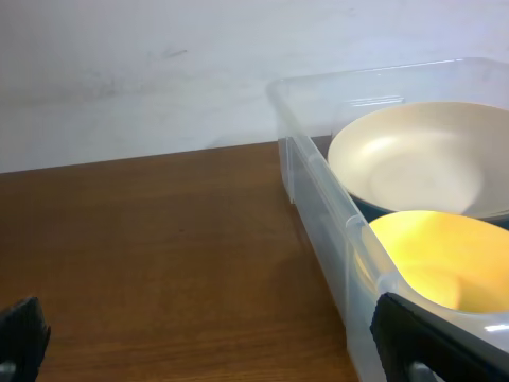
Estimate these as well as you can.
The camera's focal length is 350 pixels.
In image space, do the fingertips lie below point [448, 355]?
no

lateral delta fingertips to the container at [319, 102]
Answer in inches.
right 5.4 in

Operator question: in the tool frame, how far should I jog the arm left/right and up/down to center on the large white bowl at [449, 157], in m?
right 0.279 m, down 0.069 m

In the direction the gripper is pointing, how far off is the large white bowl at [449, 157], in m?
about 0.311 m

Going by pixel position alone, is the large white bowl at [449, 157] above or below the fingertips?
above

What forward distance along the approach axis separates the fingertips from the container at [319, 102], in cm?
about 38.0 cm

